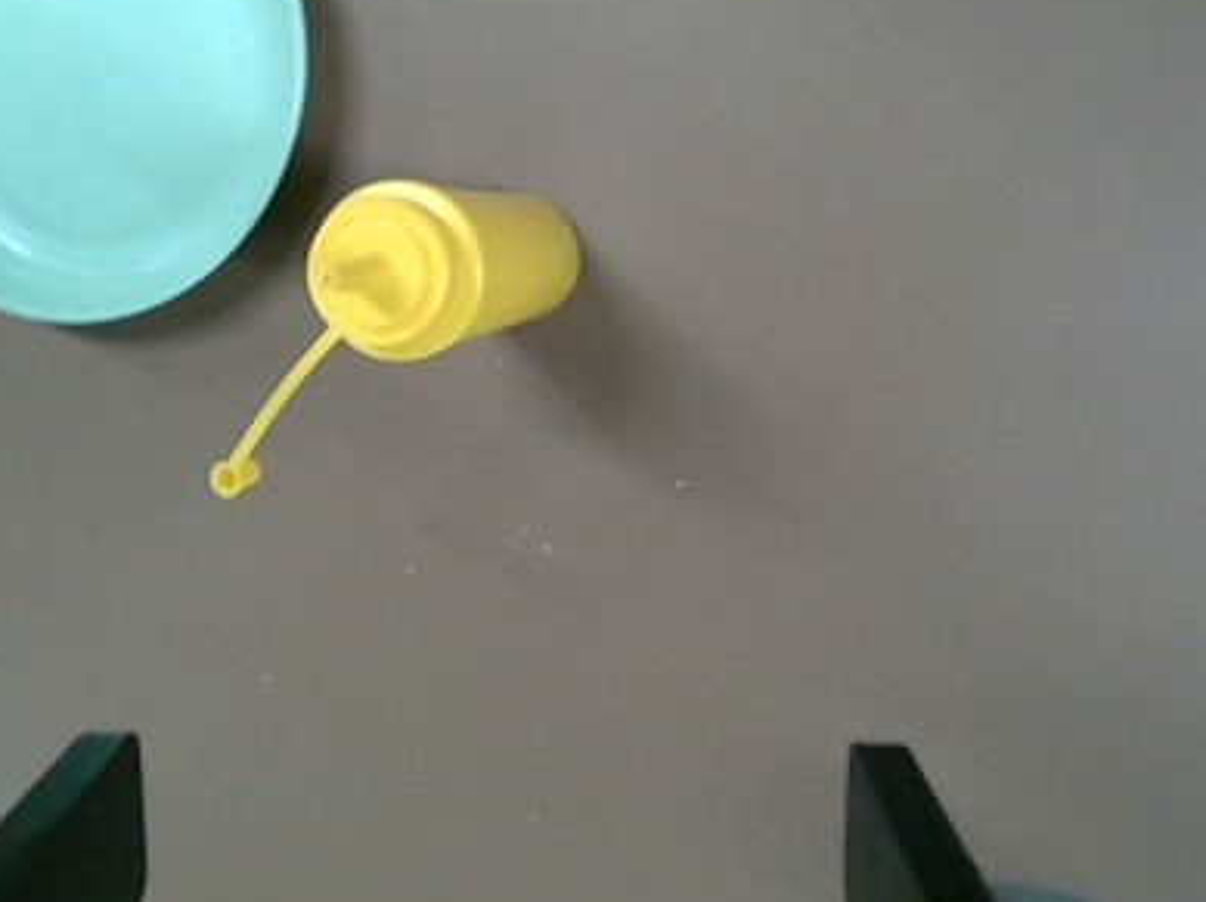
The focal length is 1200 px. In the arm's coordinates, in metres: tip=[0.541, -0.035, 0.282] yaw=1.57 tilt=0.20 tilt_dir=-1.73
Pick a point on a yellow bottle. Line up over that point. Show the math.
Yellow bottle: pixel (423, 265)
Going straight down, the gripper lands at: (702, 428)
Gap right in the picture ≈ -0.056 m
Gap up in the picture ≈ 0.065 m
Picture right, in the arm's axes = (cos(yaw), sin(yaw)) = (cos(1.57), sin(1.57)) = (0.001, 1.000)
Picture up, in the arm's axes = (-sin(yaw), cos(yaw)) = (-1.000, 0.001)
Move = gap right × picture right + gap up × picture up = -0.056 × (0.001, 1.000) + 0.065 × (-1.000, 0.001) = (-0.065, -0.056) m
Goal = tip + move = (0.541, -0.035) + (-0.065, -0.056) = (0.476, -0.091) m
Distance to move = √((-0.065)² + (-0.056)²) = 0.086 m
Already lined up (within 0.02 m)? 0.086 ≥ 0.02, so no
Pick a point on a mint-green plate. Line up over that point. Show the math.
Mint-green plate: pixel (69, 23)
Going straight down, the gripper lands at: (702, 428)
Gap right in the picture ≈ -0.248 m
Gap up in the picture ≈ 0.157 m
Picture right, in the arm's axes = (cos(yaw), sin(yaw)) = (cos(1.57), sin(1.57)) = (0.001, 1.000)
Picture up, in the arm's axes = (-sin(yaw), cos(yaw)) = (-1.000, 0.001)
Move = gap right × picture right + gap up × picture up = -0.248 × (0.001, 1.000) + 0.157 × (-1.000, 0.001) = (-0.157, -0.248) m
Goal = tip + move = (0.541, -0.035) + (-0.157, -0.248) = (0.384, -0.283) m
Distance to move = √((-0.157)² + (-0.248)²) = 0.294 m
Already lined up (within 0.02 m)? 0.294 ≥ 0.02, so no
